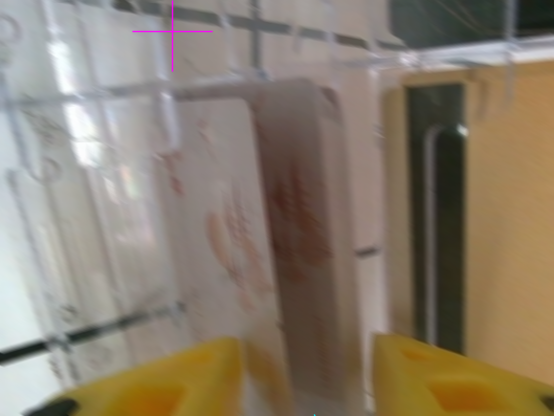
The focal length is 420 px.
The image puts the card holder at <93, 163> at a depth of 12.4 cm.
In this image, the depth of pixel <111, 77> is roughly 12.3 cm.
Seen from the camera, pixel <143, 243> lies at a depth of 13.7 cm.
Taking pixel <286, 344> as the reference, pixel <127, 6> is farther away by 2.6 cm.
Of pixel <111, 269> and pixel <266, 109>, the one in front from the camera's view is pixel <266, 109>.
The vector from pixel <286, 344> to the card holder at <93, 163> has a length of 7.7 cm.
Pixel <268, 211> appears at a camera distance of 8.7 cm.
